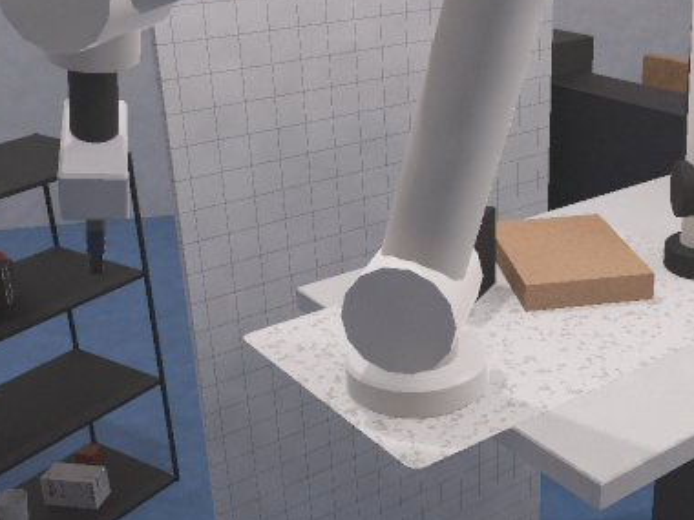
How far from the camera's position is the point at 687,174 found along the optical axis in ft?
3.66

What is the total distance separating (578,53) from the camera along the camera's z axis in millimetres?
2779

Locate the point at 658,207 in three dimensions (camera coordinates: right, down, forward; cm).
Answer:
(45.4, -7.7, 139.2)

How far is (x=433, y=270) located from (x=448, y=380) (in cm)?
10.7

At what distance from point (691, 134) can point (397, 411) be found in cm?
50.9

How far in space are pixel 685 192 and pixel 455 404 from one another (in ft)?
1.38

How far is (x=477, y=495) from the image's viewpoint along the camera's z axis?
1993 mm

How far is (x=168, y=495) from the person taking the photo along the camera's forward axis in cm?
241.1

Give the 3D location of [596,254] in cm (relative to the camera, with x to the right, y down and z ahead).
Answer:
(30.0, -0.7, 115.6)

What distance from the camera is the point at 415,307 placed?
87.2 cm

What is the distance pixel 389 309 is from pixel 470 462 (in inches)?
45.18

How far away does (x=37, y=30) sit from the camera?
0.85 m

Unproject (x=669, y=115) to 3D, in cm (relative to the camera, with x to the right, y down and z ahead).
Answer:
(79.2, -35.6, 234.6)

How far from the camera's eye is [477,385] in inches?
36.26

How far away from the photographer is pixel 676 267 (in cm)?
115.9

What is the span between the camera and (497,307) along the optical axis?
1116 mm
